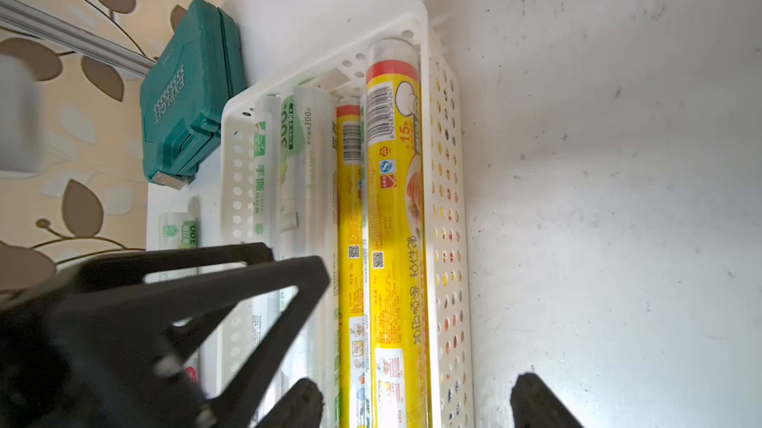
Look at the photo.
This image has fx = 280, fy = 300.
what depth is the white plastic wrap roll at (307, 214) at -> 0.244 m
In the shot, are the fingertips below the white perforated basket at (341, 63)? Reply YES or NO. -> YES
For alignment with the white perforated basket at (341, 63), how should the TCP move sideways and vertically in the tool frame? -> left: 0.059 m, up: 0.101 m
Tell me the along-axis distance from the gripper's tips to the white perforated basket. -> 0.214 m
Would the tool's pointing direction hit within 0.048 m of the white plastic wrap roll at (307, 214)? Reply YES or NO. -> NO
